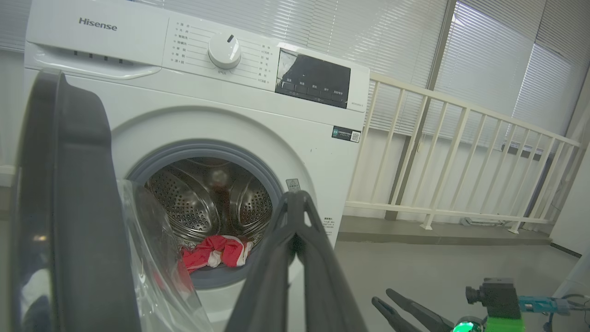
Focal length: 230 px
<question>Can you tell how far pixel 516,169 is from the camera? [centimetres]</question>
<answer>The estimated depth of pixel 516,169 from the camera is 176.9cm.</answer>
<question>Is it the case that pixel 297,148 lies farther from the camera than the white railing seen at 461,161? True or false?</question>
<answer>false</answer>
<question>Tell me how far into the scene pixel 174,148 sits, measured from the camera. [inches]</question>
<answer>From the viewpoint of this photo, pixel 174,148 is 16.1in away.</answer>
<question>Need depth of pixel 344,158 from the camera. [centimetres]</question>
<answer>From the lens, pixel 344,158 is about 48.5cm away.</answer>
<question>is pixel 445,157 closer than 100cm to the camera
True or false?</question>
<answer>false</answer>
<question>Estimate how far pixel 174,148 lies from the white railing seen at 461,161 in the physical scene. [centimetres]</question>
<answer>From the white railing seen at 461,161 to pixel 174,148 it is 190.2cm.</answer>
